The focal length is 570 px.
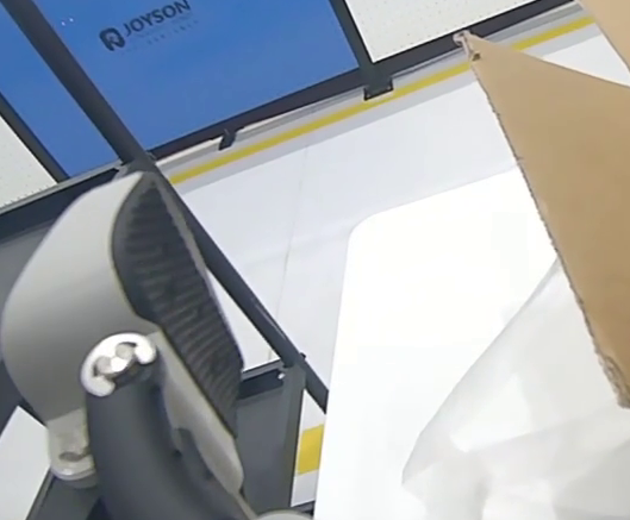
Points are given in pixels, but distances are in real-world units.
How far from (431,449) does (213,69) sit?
7.718 feet

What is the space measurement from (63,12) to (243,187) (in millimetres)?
989

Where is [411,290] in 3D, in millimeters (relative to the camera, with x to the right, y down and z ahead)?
(85, 28, 504)

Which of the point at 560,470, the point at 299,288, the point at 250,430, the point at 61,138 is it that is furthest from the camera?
the point at 61,138

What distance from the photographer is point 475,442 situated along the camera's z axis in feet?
1.213

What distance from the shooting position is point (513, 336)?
41.5 centimetres

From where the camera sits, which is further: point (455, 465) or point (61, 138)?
point (61, 138)

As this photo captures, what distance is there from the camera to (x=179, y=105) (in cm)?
259.5

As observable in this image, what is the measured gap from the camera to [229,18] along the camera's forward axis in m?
2.333

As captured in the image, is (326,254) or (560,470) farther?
(326,254)

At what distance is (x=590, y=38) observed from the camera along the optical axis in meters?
1.984

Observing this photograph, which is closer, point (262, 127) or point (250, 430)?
point (250, 430)

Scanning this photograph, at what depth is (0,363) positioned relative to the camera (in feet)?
1.378

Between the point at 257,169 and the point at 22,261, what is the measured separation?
72.80 inches

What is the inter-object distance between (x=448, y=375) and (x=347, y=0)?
2.152 metres

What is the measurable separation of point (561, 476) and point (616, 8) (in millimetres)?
296

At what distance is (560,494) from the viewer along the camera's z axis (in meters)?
0.319

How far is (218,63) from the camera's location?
96.85 inches

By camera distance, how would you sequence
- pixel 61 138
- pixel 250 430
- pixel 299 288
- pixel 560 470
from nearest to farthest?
1. pixel 560 470
2. pixel 250 430
3. pixel 299 288
4. pixel 61 138

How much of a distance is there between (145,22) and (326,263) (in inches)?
53.75

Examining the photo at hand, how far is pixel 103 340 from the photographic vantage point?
97 mm

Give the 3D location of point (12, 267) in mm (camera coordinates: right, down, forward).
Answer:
(-281, 4, 606)

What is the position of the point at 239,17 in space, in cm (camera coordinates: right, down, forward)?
(-31.1, -98.7, 232.8)
